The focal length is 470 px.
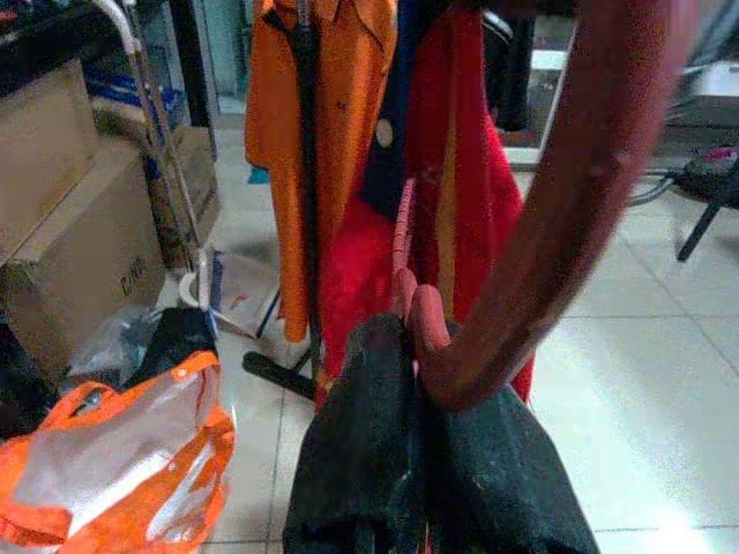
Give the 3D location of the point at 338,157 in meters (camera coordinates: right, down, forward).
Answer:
(-0.045, -0.167, 0.644)

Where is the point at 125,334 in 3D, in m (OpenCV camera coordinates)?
(-0.492, 0.110, 0.932)

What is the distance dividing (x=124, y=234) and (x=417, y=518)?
3.540 feet

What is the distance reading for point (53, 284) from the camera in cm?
78.6

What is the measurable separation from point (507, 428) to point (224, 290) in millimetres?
1199

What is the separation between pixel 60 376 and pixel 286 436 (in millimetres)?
432

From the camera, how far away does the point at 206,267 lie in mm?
1108

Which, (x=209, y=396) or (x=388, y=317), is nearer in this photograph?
(x=388, y=317)

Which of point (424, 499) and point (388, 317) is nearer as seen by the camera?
point (424, 499)

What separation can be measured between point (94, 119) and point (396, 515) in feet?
4.034

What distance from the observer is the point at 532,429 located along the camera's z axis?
0.063m

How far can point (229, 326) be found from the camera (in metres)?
1.122

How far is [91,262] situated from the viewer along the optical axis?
884 millimetres

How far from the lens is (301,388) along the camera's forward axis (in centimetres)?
100.6

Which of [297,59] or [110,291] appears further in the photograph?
[110,291]

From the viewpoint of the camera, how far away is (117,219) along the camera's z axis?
37.87 inches

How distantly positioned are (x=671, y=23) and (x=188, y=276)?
120.6cm

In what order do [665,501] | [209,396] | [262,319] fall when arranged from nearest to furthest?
1. [209,396]
2. [665,501]
3. [262,319]

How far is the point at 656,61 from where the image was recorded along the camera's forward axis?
0.043 m

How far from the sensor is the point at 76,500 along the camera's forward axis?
0.637 m

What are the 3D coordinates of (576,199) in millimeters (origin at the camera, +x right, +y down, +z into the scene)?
(21, -8, 47)

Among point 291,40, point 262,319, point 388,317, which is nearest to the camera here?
point 388,317

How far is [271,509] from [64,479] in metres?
0.347
